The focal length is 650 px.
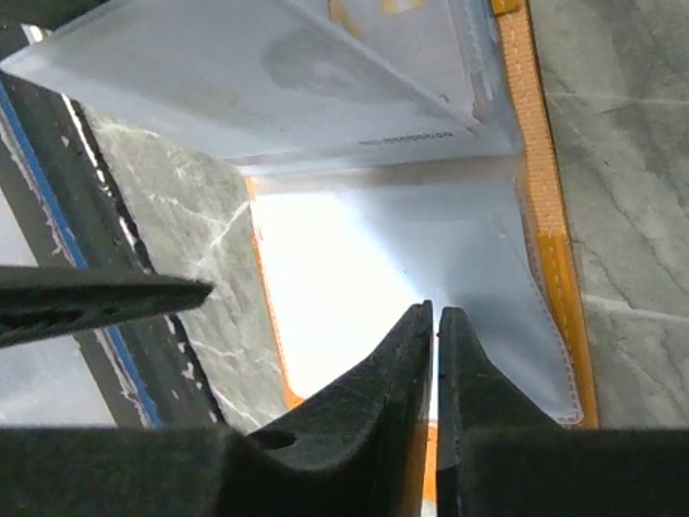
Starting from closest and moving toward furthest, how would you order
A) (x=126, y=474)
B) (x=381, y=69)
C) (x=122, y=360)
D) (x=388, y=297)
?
(x=126, y=474)
(x=381, y=69)
(x=388, y=297)
(x=122, y=360)

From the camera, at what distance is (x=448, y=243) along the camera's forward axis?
0.142m

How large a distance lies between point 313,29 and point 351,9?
36mm

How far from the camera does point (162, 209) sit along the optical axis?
25.2cm

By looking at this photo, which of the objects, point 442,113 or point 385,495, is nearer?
point 385,495

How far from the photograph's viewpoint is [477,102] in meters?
0.119

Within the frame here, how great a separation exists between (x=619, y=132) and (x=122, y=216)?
21.9 cm

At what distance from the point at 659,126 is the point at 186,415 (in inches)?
10.08

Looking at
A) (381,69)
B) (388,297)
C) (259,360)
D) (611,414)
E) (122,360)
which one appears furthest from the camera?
(122,360)

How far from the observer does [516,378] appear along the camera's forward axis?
14.2 cm

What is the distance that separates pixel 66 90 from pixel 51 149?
0.179 meters

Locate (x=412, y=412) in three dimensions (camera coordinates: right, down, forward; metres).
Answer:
(0.010, 0.023, 0.095)

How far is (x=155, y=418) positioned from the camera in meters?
0.333

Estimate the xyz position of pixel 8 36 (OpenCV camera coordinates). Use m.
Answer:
(-0.138, -0.093, 0.295)

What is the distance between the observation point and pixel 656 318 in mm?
116

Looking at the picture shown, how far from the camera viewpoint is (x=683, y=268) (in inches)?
4.26

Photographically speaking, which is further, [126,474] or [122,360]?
[122,360]

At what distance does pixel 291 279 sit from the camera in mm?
193

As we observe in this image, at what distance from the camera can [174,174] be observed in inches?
9.29

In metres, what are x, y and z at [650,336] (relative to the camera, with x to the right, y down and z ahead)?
(0.059, 0.015, 0.118)

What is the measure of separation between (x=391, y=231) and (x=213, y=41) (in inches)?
2.45

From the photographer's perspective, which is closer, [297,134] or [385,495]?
[385,495]
